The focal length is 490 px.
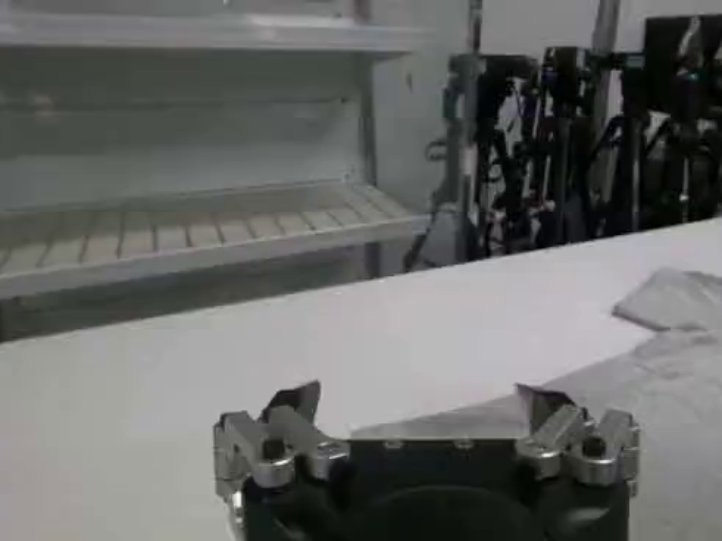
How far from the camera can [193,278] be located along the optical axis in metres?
1.240

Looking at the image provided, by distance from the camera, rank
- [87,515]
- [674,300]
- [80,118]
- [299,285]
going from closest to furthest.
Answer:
[87,515]
[674,300]
[80,118]
[299,285]

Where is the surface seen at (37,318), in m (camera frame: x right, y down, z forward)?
(-0.727, 0.108, 1.130)

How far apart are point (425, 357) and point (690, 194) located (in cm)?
136.1

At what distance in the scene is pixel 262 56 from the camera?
114.8 cm

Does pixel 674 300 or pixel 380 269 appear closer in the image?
pixel 674 300

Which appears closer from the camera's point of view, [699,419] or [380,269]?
[699,419]

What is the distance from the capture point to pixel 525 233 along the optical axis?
1.356m

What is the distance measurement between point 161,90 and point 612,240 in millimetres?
971

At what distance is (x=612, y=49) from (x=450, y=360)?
1843mm

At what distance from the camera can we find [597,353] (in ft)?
1.476

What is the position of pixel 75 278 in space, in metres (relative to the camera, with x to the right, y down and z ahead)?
(-0.467, 0.014, 0.820)

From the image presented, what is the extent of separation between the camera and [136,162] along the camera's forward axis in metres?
1.127

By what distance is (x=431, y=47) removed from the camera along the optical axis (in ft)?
3.052

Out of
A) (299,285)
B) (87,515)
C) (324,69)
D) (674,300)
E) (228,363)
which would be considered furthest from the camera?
(299,285)

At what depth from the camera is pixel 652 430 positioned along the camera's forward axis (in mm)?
351

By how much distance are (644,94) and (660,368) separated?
120.6 cm

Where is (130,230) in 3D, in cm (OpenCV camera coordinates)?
(-45.4, -7.9, 98.4)

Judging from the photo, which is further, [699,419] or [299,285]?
[299,285]

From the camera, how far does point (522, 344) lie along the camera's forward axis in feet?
1.531

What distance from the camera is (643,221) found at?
140.1cm

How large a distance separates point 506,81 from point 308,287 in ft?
2.366

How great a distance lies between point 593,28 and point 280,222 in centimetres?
148.8
